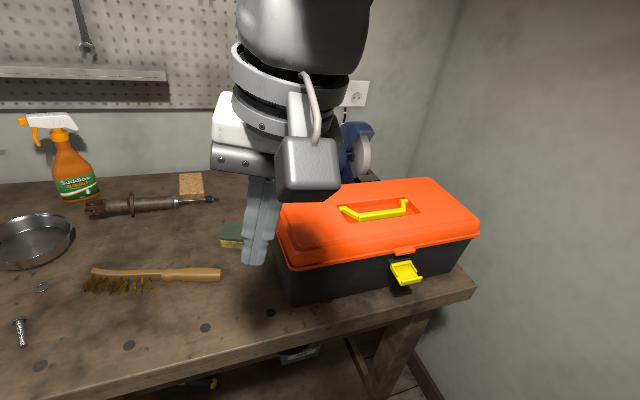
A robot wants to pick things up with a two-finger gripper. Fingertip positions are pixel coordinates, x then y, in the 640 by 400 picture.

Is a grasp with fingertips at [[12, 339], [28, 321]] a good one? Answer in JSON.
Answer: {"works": false, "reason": "finger_hits_object"}

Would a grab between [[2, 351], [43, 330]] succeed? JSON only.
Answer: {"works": true}

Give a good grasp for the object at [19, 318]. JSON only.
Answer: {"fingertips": [[7, 339], [35, 326]]}

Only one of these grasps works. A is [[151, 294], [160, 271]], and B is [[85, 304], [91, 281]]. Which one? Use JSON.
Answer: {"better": "A", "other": "finger_hits_object"}

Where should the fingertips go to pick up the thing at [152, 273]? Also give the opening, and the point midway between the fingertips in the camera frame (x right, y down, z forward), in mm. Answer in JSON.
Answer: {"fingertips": [[151, 299], [163, 267]], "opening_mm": 79, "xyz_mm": [-323, 164, 629]}

